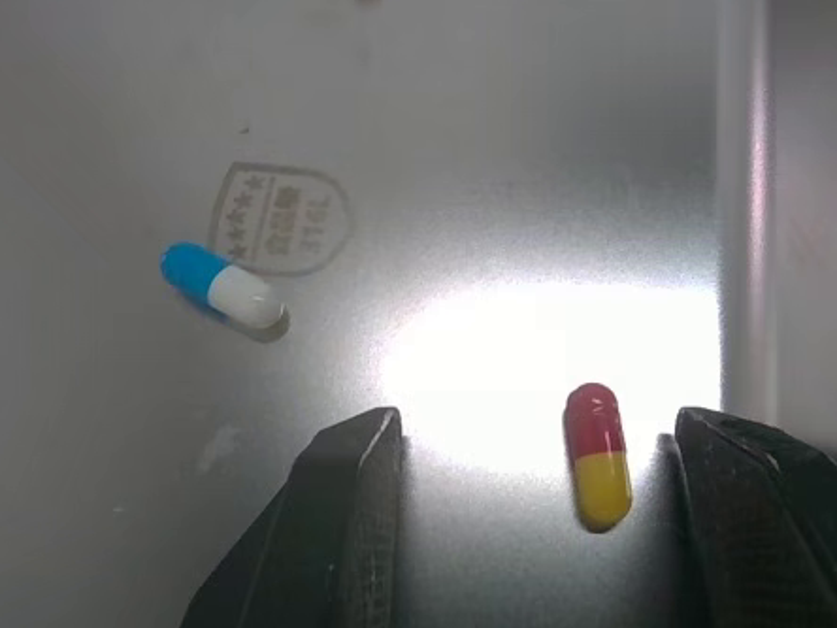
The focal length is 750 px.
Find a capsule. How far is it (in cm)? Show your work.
Location: (590, 417)
Edges: (586, 383), (610, 527)
Size in the image = √((610 - 586)² + (527 - 383)²) = 146 px
Actual size ≈ 2.1 cm
Depth = focal length × actual size / size in the image = 750 × 2.1 / 146 = 10.8 cm
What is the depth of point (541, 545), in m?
0.104
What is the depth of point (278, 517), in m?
0.069
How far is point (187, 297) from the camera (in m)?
0.119
